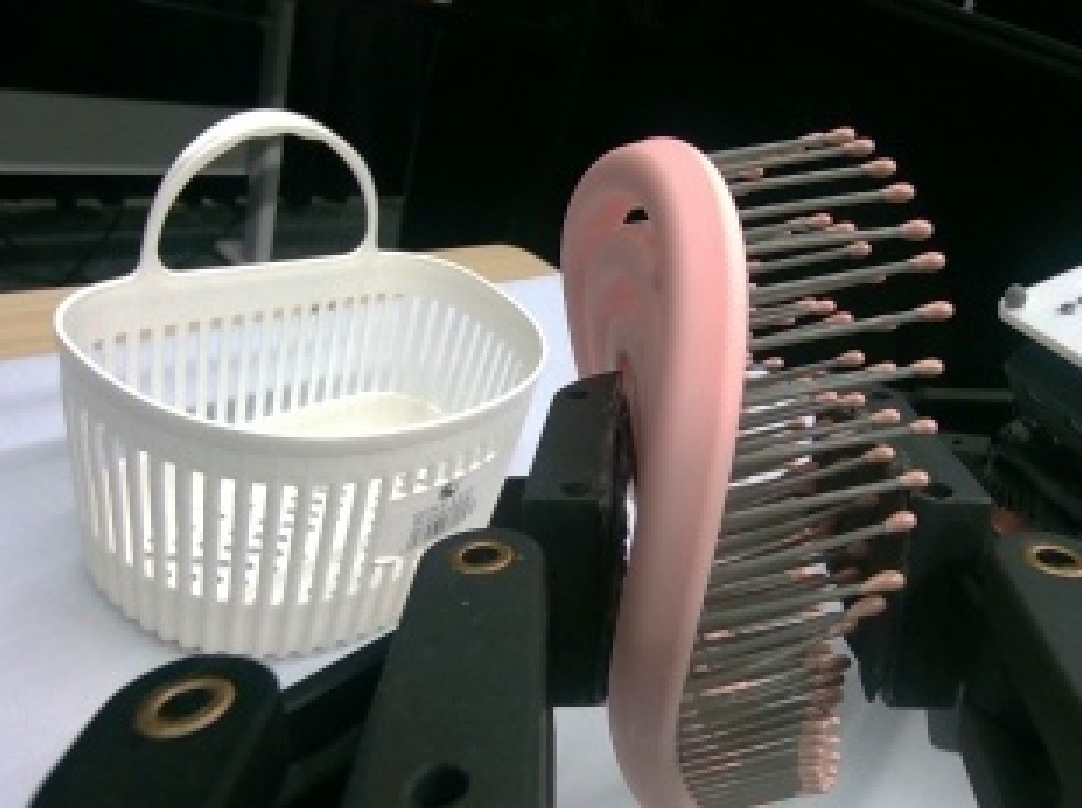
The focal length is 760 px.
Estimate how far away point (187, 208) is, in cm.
196.3
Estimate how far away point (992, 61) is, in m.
1.167
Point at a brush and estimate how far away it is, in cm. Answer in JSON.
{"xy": [719, 253], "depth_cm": 7.4}
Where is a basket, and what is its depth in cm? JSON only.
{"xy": [295, 393], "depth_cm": 32.7}
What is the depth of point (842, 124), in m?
1.342
